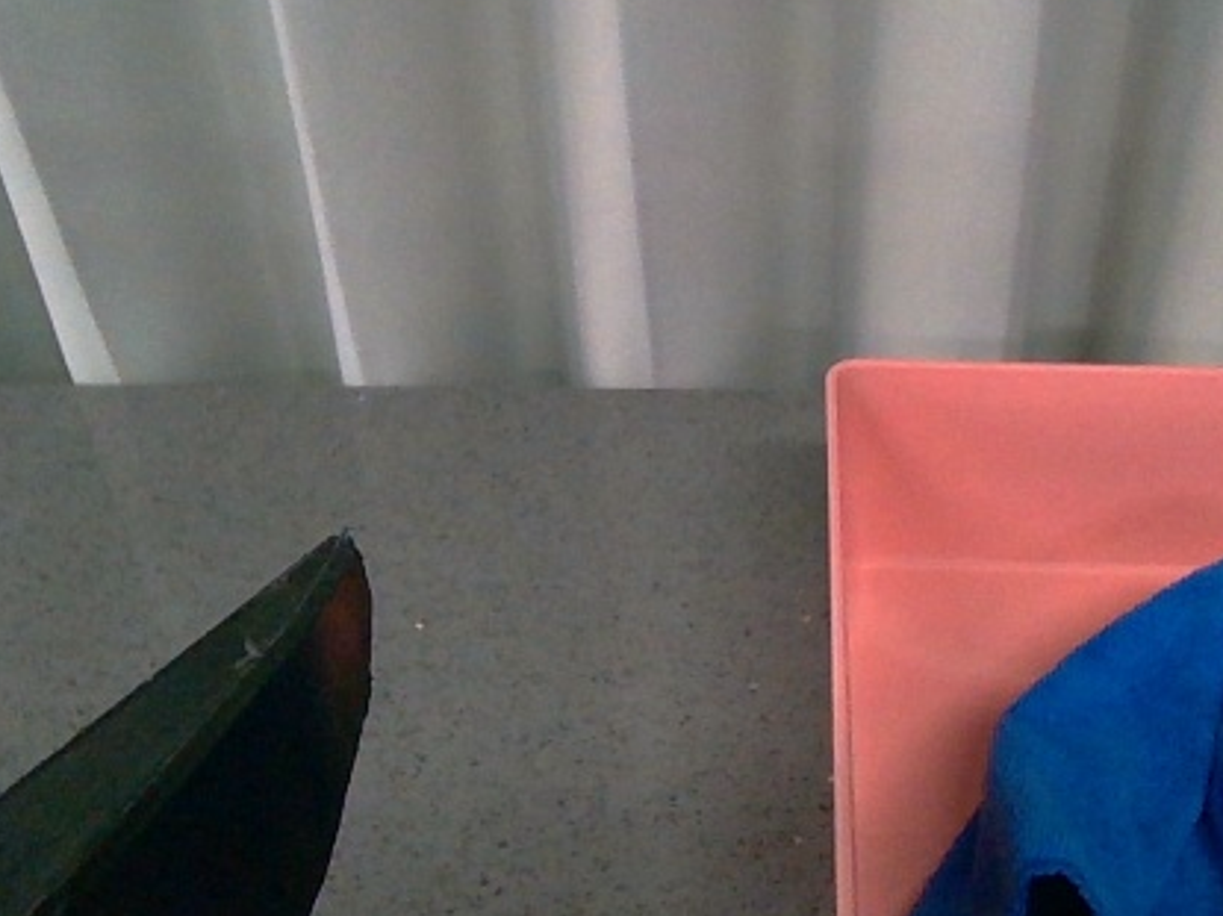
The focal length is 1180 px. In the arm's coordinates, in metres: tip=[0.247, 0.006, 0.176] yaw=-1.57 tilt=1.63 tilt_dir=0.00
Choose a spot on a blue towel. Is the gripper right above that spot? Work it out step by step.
Blue towel: pixel (1209, 784)
Spot straight below the gripper: below the picture
Gap right in the picture ≈ 0.140 m
Gap up in the picture ≈ 0.186 m
Picture right, in the arm's axes = (cos(yaw), sin(yaw)) = (cos(-1.57), sin(-1.57)) = (0.001, -1.000)
Picture up, in the arm's axes = (-sin(yaw), cos(yaw)) = (1.000, 0.001)
Move = gap right × picture right + gap up × picture up = 0.140 × (0.001, -1.000) + 0.186 × (1.000, 0.001) = (0.186, -0.140) m
Goal = tip + move = (0.247, 0.006) + (0.186, -0.140) = (0.433, -0.134) m
Length of the move = √(0.186² + (-0.140)²) = 0.233 m
Lined up (within 0.02 m)? 0.233 ≥ 0.02, so no
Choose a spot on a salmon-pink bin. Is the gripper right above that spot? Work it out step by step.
Salmon-pink bin: pixel (1032, 493)
Spot straight below the gripper: below the picture
Gap right in the picture ≈ 0.119 m
Gap up in the picture ≈ 0.348 m
Picture right, in the arm's axes = (cos(yaw), sin(yaw)) = (cos(-1.57), sin(-1.57)) = (0.001, -1.000)
Picture up, in the arm's axes = (-sin(yaw), cos(yaw)) = (1.000, 0.001)
Move = gap right × picture right + gap up × picture up = 0.119 × (0.001, -1.000) + 0.348 × (1.000, 0.001) = (0.348, -0.119) m
Goal = tip + move = (0.247, 0.006) + (0.348, -0.119) = (0.595, -0.113) m
Length of the move = √(0.348² + (-0.119)²) = 0.368 m
Lined up (within 0.02 m)? 0.368 ≥ 0.02, so no
